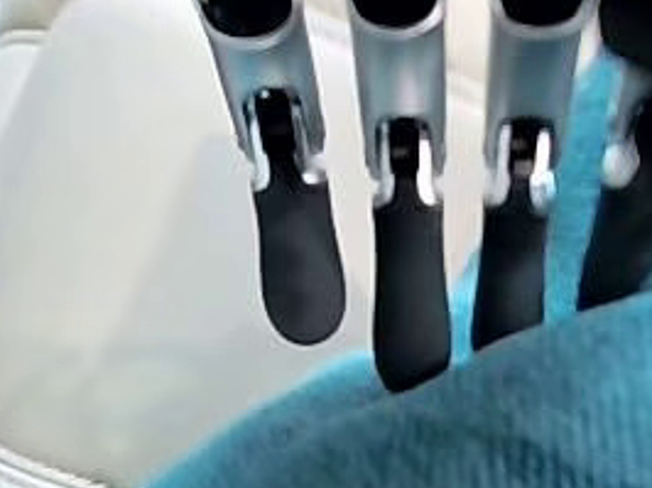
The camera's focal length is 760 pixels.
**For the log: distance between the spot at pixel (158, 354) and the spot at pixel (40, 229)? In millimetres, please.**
67 millimeters.

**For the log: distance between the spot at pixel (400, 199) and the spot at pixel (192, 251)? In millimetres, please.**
167 millimeters.

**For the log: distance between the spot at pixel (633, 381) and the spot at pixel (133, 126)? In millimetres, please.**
235 millimeters.

